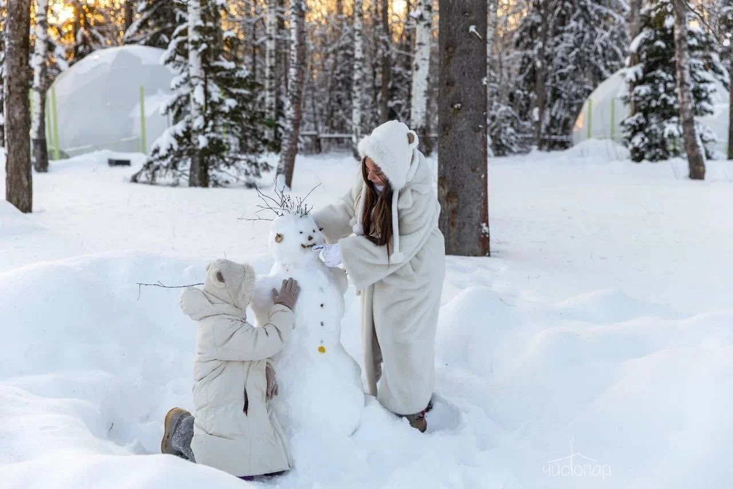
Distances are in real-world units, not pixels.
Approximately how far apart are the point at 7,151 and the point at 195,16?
5.18 meters

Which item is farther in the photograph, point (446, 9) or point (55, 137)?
point (55, 137)

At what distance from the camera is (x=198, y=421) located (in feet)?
10.1

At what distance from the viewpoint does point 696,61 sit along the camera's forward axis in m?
17.6

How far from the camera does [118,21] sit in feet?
112

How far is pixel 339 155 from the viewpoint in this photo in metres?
25.6

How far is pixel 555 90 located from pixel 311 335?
88.6 feet

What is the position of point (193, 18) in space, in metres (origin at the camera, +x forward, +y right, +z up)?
(12.77, -3.47, 4.52)

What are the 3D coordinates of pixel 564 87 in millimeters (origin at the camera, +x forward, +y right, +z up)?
(27594, 8555, 6784)

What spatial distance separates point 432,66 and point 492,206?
22.7m

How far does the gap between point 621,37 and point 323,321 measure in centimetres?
2951

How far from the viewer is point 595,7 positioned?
26.5m

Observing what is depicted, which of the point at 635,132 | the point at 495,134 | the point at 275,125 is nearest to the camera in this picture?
the point at 275,125

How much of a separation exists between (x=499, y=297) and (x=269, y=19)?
49.6ft

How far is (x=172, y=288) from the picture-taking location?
498 cm

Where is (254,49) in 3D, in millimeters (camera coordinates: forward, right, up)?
(29062, -5098, 8893)

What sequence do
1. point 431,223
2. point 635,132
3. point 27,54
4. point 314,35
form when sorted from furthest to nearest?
point 314,35
point 635,132
point 27,54
point 431,223

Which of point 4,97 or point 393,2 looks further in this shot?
point 393,2

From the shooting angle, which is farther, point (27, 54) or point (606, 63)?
point (606, 63)

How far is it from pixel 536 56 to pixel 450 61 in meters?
20.6

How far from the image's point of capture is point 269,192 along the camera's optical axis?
12.9 meters

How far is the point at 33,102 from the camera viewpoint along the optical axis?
17469 millimetres

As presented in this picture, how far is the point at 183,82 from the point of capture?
46.4ft
